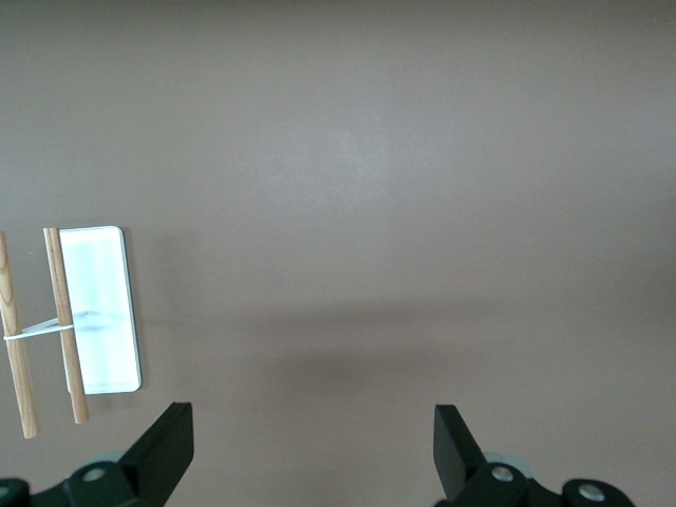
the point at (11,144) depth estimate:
0.568 m
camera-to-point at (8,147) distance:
0.569 m
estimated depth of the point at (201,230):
0.571 m
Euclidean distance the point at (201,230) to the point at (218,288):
0.085 m
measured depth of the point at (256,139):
0.556 m
